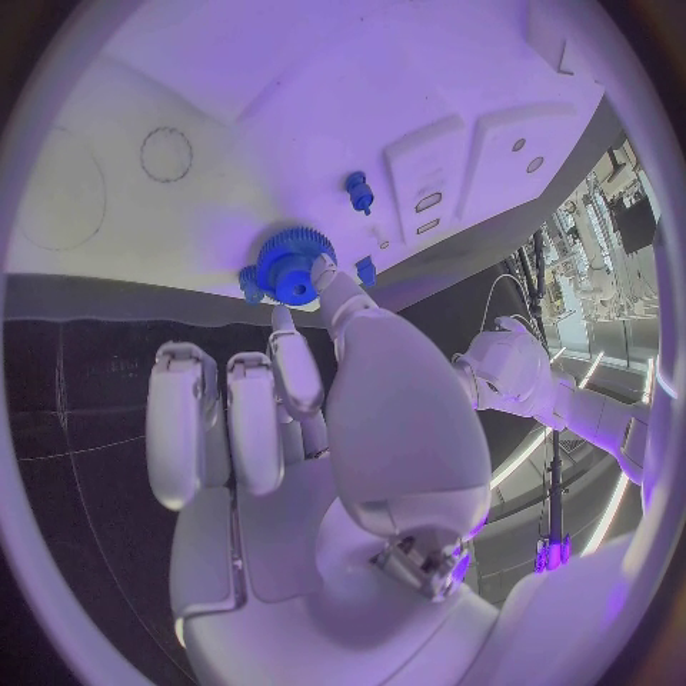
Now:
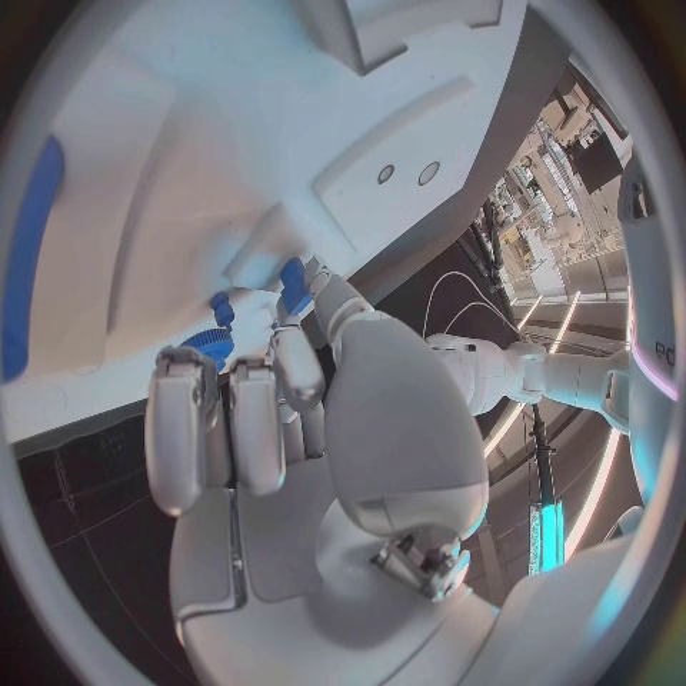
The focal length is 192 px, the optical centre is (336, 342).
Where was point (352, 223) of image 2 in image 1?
[479, 177]
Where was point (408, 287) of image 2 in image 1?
[452, 293]
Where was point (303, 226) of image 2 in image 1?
[455, 152]
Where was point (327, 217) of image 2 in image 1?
[468, 159]
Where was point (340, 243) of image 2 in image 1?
[457, 195]
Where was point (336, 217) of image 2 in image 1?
[478, 161]
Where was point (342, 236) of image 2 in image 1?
[462, 188]
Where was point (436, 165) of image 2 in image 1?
[539, 161]
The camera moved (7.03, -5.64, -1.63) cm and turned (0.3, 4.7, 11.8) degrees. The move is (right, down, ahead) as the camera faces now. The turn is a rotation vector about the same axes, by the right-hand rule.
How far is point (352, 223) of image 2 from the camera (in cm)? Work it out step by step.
Same point in image 1: (479, 177)
Lens distortion: too large to triangulate
Estimated depth ≈ 13.4 cm
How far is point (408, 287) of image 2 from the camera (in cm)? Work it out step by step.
Same point in image 1: (452, 293)
Lens distortion: too large to triangulate
Estimated depth ≈ 66.0 cm
